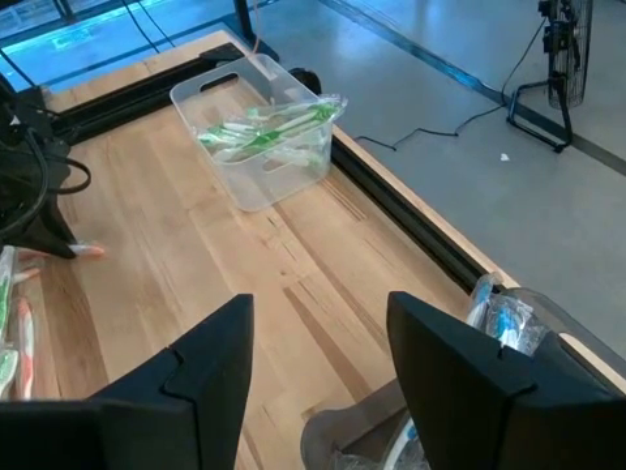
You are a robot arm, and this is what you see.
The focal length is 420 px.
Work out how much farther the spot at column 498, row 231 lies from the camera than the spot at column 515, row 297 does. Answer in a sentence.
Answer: It's 1195 millimeters deeper.
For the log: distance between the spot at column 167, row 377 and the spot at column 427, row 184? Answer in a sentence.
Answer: I get 1681 millimeters.
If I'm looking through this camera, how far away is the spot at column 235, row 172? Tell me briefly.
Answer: Looks like 461 millimeters.
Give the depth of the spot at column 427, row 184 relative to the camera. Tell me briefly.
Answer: Looks like 1663 millimeters.
